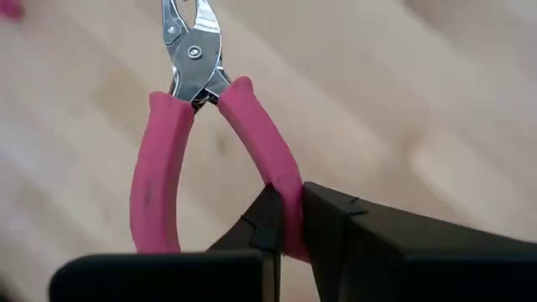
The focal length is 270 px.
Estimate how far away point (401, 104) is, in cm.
21.9
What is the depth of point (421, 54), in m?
0.218
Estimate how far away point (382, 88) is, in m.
0.221
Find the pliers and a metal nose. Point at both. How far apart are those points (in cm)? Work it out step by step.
Pliers: at (280, 181), depth ≈ 9.4 cm
Metal nose: at (193, 42), depth ≈ 10.4 cm
Gap in the image plane ≈ 6.2 cm
Depth gap = 10.4 - 9.4 = 1.0 cm
Total distance = √(gap in the image plane² + depth gap²) = √(6.2² + 1.0²) = 6.3 cm
